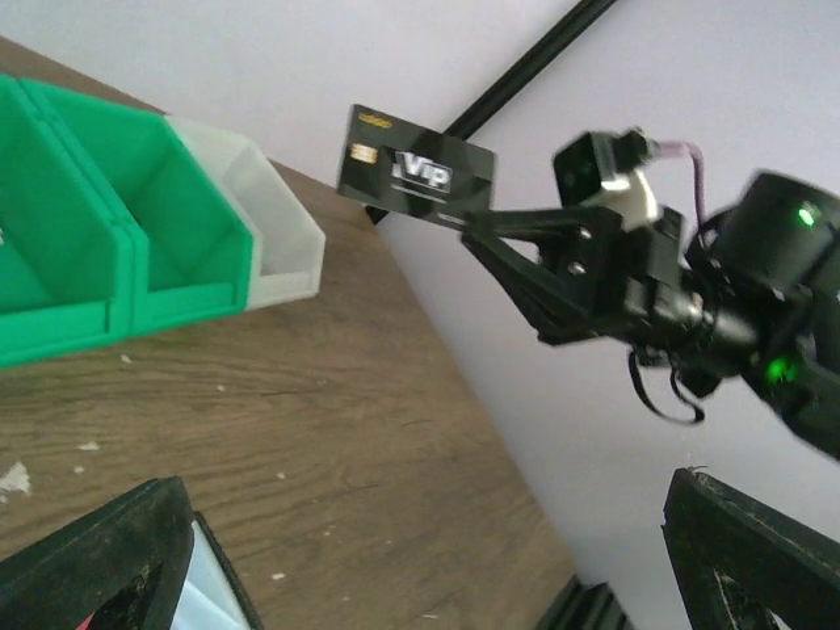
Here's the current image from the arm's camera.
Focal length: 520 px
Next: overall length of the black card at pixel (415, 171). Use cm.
8.1 centimetres

